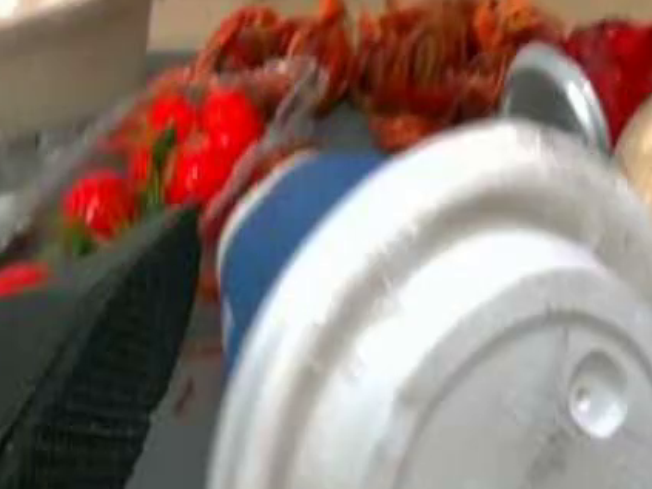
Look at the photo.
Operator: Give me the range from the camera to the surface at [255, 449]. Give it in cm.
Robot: 11cm
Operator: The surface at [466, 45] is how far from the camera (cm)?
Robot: 39cm
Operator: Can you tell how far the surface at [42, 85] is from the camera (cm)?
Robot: 47cm
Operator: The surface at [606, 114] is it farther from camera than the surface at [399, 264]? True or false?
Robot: true
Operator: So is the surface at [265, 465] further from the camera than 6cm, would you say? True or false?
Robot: true
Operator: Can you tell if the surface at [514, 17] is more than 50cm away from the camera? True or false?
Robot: false
